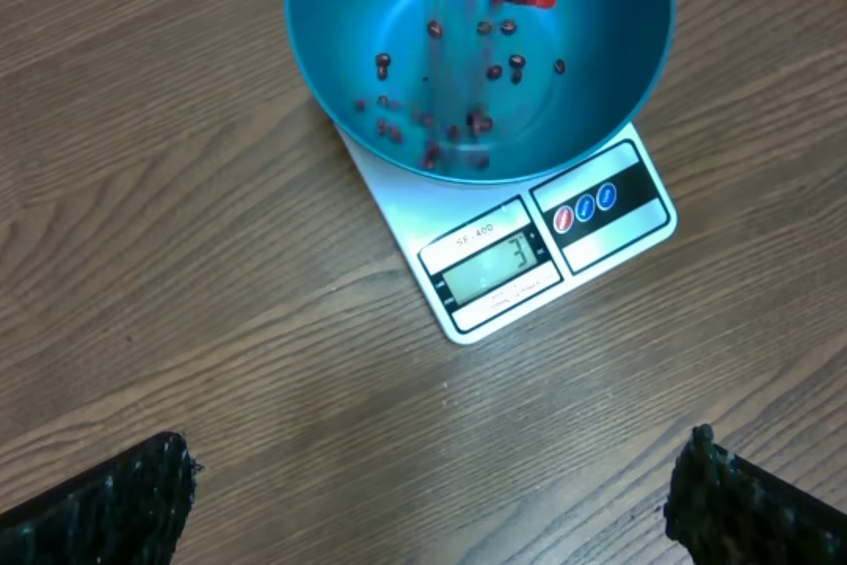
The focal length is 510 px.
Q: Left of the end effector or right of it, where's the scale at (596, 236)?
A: Pretty sure it's right.
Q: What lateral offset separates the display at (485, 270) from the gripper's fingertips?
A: For the display at (485, 270): 2.5 centimetres right.
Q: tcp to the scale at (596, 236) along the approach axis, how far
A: Roughly 20.6 centimetres ahead of the tips.
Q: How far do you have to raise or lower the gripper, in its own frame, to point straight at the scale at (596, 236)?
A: Move the gripper 3.2 centimetres down.
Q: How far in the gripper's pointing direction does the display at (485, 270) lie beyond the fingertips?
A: About 19.3 centimetres along the axis.
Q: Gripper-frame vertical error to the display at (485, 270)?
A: Move 4.9 centimetres down.
